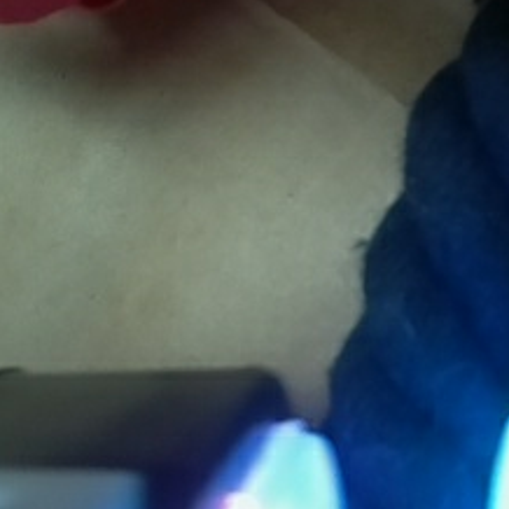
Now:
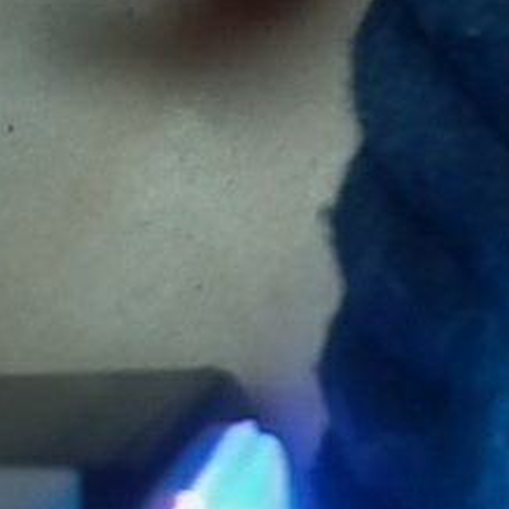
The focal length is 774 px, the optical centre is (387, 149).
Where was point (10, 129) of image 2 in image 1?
out of view
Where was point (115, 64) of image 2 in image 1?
[47, 118]
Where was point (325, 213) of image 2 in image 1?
moved
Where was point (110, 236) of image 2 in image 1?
[35, 253]
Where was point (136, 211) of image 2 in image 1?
[55, 234]
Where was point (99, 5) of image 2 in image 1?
[39, 71]
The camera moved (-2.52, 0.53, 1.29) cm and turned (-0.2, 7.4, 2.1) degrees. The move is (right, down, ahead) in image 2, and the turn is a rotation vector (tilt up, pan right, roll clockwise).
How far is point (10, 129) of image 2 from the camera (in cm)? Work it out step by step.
In image 1: out of view, so can't triangulate
Depth by eye ≈ 6.7 cm
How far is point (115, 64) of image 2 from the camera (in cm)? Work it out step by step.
In image 1: (47, 118)
Lens distortion: small
Corrected for the turn = (47, 118) rotated by (0.2, -7.4, -2.1) degrees = (-81, 128)
Shift in x = -81 − 115 = -196 px
Pixels from centre = -81 − 387 = -468 px
Depth = (focal length × move right − pixels from centre × move ahead) ÷ shift = (774 × (-2.52) − (-468) × 1.29) ÷ (-196) = (-1950.48 − (-603.72)) ÷ (-196) = -1346.76 ÷ (-196) = 6.9 cm
